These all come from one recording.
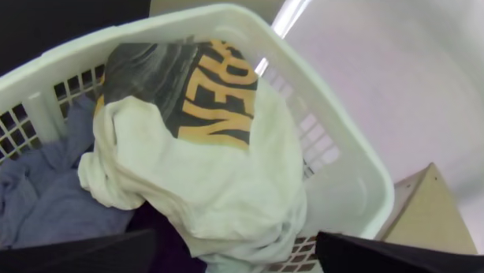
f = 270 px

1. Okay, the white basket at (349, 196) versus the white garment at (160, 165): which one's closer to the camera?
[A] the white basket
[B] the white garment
[B] the white garment
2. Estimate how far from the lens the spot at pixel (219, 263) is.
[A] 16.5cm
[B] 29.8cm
[B] 29.8cm
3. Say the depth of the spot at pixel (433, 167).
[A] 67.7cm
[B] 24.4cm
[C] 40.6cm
[C] 40.6cm
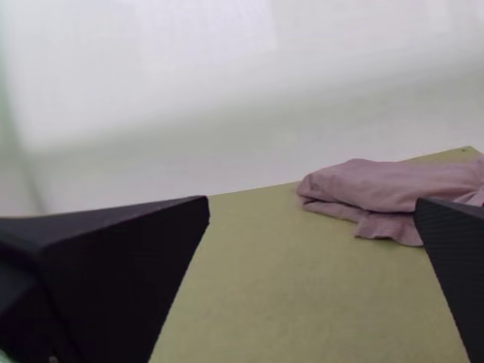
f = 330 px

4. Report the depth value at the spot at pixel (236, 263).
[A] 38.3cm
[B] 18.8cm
[A] 38.3cm
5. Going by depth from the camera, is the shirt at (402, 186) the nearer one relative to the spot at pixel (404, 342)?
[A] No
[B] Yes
[A] No
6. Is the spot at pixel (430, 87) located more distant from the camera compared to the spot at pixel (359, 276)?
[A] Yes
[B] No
[A] Yes
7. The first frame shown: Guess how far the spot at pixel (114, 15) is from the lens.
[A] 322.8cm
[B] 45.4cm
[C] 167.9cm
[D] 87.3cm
[D] 87.3cm
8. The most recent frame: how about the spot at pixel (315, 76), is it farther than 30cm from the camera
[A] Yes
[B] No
[A] Yes
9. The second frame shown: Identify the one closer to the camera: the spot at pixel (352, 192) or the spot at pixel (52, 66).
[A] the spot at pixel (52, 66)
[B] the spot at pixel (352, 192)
[B] the spot at pixel (352, 192)
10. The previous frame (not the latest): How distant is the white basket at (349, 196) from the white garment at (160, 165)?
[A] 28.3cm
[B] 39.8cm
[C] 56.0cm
[A] 28.3cm
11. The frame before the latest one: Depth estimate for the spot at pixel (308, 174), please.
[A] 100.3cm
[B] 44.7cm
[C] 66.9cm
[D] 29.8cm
[B] 44.7cm
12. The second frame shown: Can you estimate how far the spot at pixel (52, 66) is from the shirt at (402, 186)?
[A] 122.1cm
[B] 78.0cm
[B] 78.0cm
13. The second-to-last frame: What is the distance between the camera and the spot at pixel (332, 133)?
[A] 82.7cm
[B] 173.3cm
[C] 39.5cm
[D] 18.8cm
[C] 39.5cm
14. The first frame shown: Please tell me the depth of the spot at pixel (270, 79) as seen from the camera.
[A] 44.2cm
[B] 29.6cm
[A] 44.2cm
